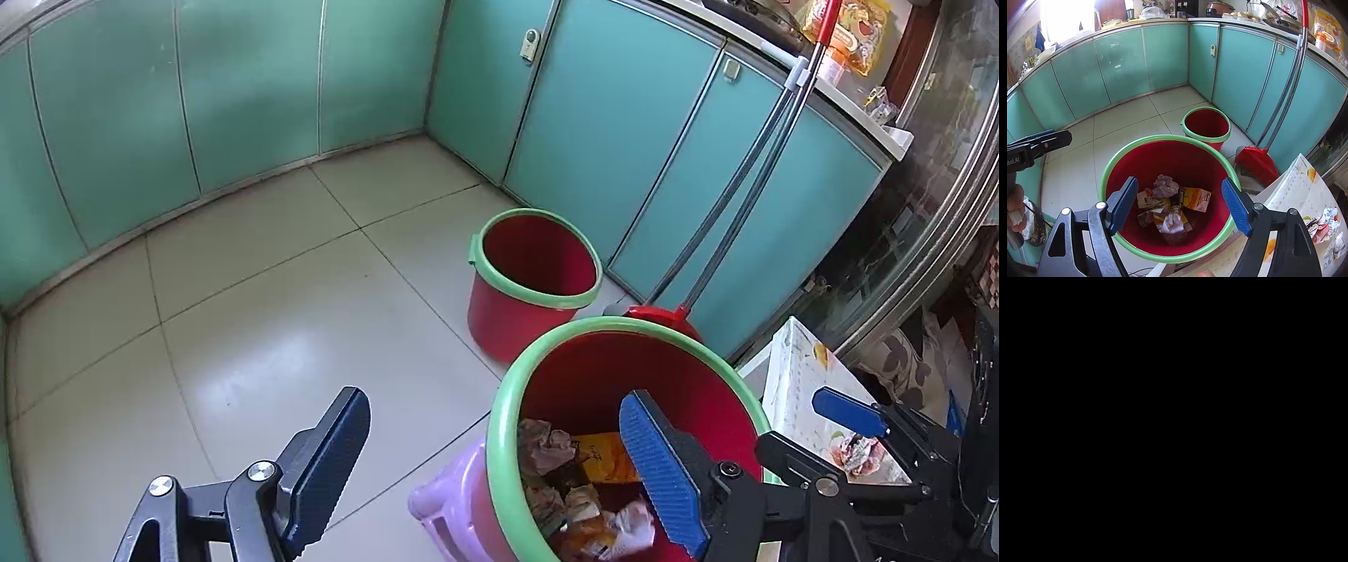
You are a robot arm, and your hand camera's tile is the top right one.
Question: Which is more close to camera, the juice carton located at 1195,199 or the red dustpan located at 1258,163?
Answer: juice carton

Question: Which is more close to camera, the surface at 1083,71 or the surface at 1186,186?
Answer: surface at 1186,186

Question: Which is more close to camera, the surface at 1207,118 or the surface at 1130,117?
Answer: surface at 1207,118

Question: Which is more close to camera, the surface at 1206,88 or the surface at 1248,70?
Answer: surface at 1248,70

Question: In the actual world, the red dustpan located at 1258,163 is how far from the surface at 1207,118 (inches)?
Answer: 14.9

Question: Estimate depth: the surface at 1084,59. Give it in inches.
Answer: 28.7

Question: What is the distance between the juice carton located at 1195,199 and the surface at 1083,71, measured point to point (inches)?
Answer: 46.8

